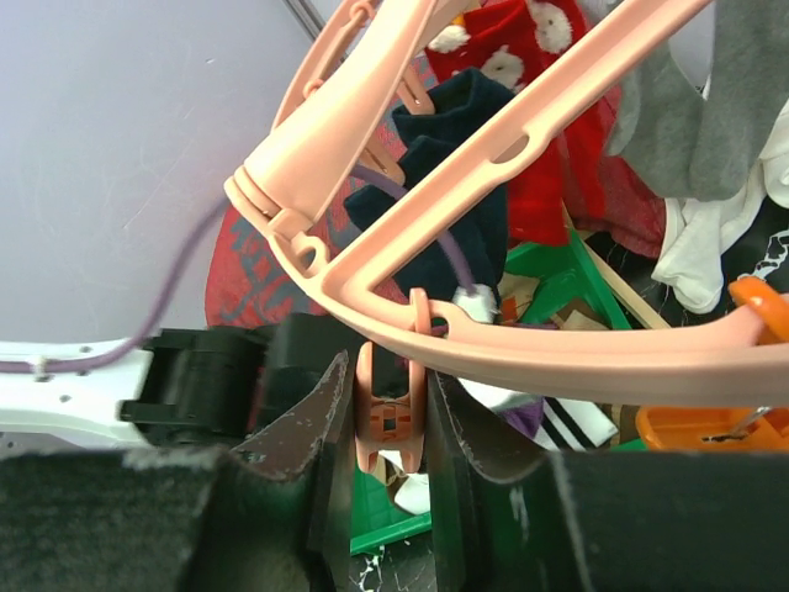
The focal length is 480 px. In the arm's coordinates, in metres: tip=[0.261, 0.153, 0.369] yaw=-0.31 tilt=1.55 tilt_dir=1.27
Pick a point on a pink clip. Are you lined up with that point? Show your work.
Pink clip: at (390, 422)
Going straight down, the gripper lands at: (393, 364)
Gap right in the image ≈ 0.006 m
Gap up in the image ≈ -0.025 m
Image right, in the arm's axes = (cos(yaw), sin(yaw)) = (cos(-0.31), sin(-0.31)) = (0.952, -0.305)
Image up, in the arm's axes = (-sin(yaw), cos(yaw)) = (0.305, 0.952)
Move = gap right × image right + gap up × image up = 0.006 × (0.952, -0.305) + (-0.025) × (0.305, 0.952) = (-0.002, -0.026) m
Goal = tip + move = (0.261, 0.153) + (-0.002, -0.026) = (0.259, 0.127) m
Length of the move = √((-0.002)² + (-0.026)²) = 0.026 m
Lined up (within 0.02 m)? 0.026 ≥ 0.02, so no
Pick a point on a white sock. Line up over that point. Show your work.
White sock: at (703, 253)
Going straight down, the gripper lands at: (393, 364)
Gap right in the image ≈ 0.154 m
Gap up in the image ≈ 0.238 m
Image right, in the arm's axes = (cos(yaw), sin(yaw)) = (cos(-0.31), sin(-0.31)) = (0.952, -0.305)
Image up, in the arm's axes = (-sin(yaw), cos(yaw)) = (0.305, 0.952)
Move = gap right × image right + gap up × image up = 0.154 × (0.952, -0.305) + 0.238 × (0.305, 0.952) = (0.219, 0.180) m
Goal = tip + move = (0.261, 0.153) + (0.219, 0.180) = (0.480, 0.333) m
Length of the move = √(0.219² + 0.180²) = 0.283 m
Lined up before the move (within 0.02 m)? 0.283 ≥ 0.02, so no
